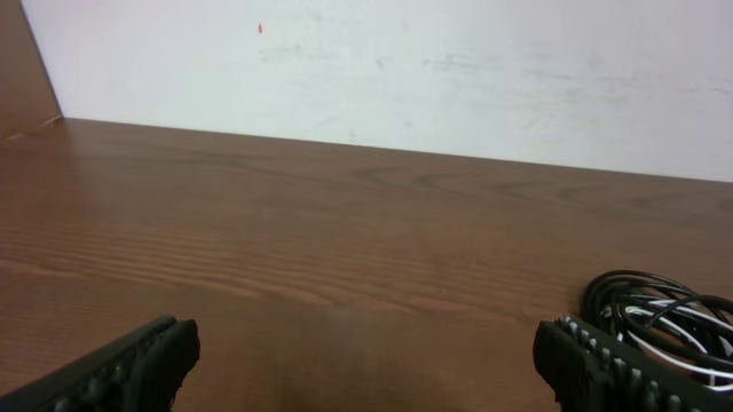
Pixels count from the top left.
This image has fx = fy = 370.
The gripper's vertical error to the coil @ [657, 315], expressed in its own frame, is 14.9 cm down.
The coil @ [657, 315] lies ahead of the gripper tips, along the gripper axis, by 17.0 cm.
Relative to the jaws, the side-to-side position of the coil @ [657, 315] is 24.6 cm to the right.
